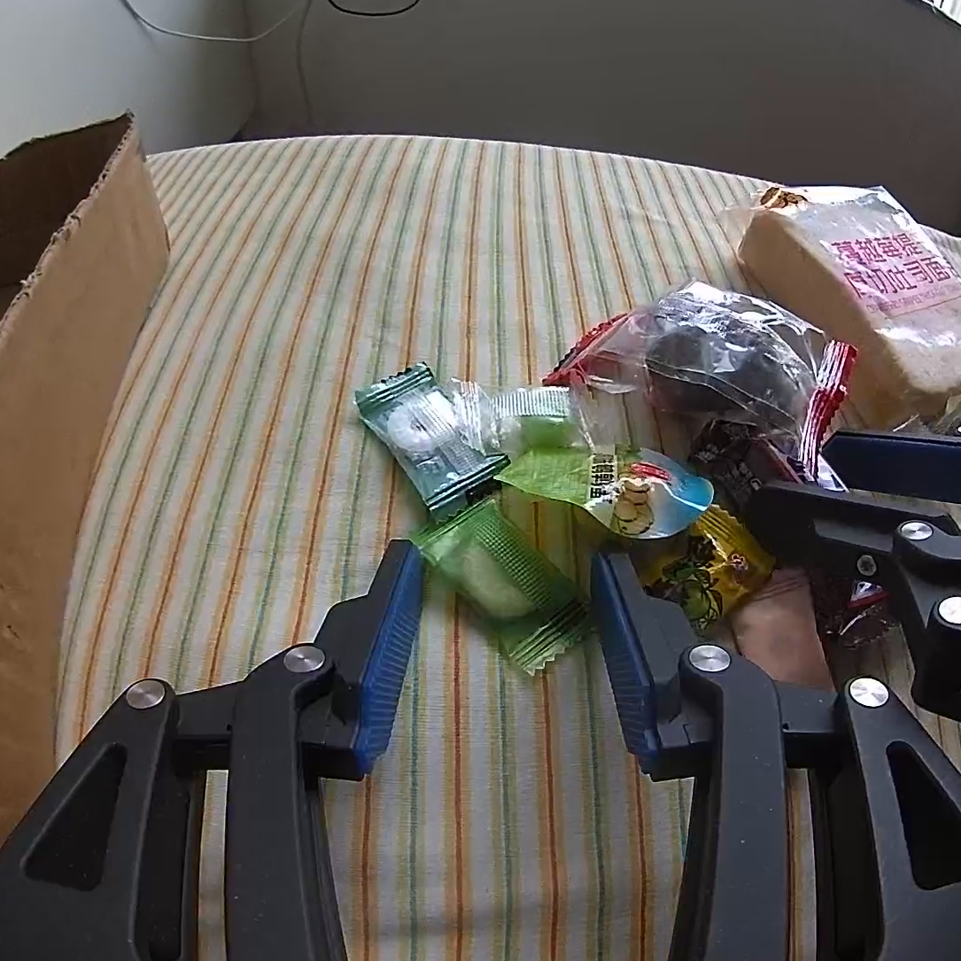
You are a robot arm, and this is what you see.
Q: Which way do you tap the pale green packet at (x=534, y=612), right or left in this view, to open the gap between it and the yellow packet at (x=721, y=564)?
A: left
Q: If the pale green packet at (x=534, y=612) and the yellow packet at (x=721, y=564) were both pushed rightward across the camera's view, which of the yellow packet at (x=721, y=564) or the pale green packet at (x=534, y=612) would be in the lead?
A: the yellow packet
